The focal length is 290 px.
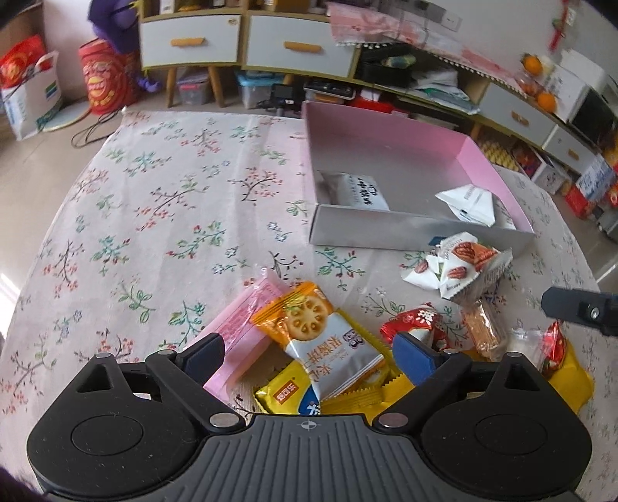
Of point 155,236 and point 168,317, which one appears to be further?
point 155,236

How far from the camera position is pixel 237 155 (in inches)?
11.83

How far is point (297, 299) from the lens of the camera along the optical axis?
0.586 feet

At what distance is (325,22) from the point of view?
679 millimetres

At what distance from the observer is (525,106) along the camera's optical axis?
2.751 ft

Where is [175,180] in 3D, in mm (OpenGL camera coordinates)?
(-139, 89, -266)

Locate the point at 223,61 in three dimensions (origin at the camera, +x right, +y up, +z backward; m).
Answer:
(-0.298, 0.703, -0.772)

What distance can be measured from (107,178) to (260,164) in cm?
17.8

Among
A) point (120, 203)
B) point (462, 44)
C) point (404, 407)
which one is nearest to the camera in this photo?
point (404, 407)

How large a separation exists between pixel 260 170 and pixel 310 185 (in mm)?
88

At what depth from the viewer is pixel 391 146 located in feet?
1.19

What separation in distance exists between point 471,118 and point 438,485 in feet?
4.17

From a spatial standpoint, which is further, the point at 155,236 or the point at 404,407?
the point at 155,236

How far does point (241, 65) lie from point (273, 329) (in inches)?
38.90

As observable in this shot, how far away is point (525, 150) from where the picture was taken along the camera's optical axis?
1.17 metres

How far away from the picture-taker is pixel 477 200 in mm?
251

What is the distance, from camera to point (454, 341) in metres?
0.21

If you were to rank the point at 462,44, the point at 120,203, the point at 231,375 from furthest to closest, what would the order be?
1. the point at 462,44
2. the point at 120,203
3. the point at 231,375

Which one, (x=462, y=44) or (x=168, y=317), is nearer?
(x=168, y=317)

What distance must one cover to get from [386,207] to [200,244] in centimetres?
16.8

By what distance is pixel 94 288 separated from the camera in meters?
0.19

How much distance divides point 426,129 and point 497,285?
23.4 cm

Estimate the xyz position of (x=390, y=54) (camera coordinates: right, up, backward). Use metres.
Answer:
(0.271, 0.721, -0.758)
